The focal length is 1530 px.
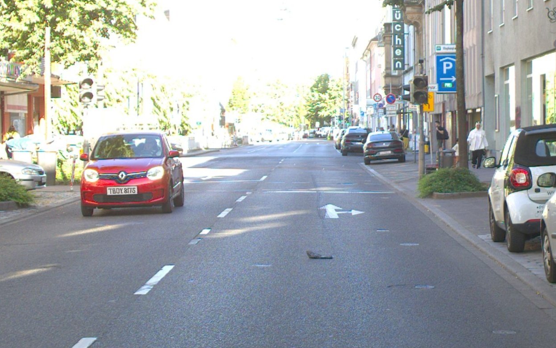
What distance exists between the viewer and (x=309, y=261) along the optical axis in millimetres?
17614

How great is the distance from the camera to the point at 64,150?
4401 centimetres

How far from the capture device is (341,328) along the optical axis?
1188 cm

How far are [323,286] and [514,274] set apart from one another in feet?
8.53

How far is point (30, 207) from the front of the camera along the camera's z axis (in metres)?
30.0

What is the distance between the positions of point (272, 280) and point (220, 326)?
11.2 ft

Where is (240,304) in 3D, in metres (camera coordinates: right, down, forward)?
(-0.33, 1.12, 13.36)

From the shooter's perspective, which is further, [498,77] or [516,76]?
[498,77]

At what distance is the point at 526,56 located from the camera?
4767 centimetres

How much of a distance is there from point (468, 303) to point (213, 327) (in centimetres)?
283

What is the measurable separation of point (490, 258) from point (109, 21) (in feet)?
98.1

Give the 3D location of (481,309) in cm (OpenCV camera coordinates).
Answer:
(175, 116, 1320)

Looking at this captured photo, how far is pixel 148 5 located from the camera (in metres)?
55.5

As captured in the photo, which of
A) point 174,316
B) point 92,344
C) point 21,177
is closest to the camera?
point 92,344

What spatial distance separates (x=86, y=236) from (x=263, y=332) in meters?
10.8

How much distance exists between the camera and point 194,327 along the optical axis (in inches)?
473

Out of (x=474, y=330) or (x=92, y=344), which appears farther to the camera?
(x=474, y=330)

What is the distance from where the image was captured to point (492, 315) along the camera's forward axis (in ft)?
42.7

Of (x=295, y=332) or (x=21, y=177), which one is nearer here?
(x=295, y=332)

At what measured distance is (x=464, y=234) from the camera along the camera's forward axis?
72.6 ft

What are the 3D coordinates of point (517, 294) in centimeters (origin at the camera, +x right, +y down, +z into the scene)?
(227, 114, 1449)

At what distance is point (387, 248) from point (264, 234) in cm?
272

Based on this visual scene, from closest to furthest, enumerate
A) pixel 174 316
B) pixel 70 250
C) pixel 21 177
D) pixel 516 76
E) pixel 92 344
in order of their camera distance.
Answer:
pixel 92 344 < pixel 174 316 < pixel 70 250 < pixel 21 177 < pixel 516 76
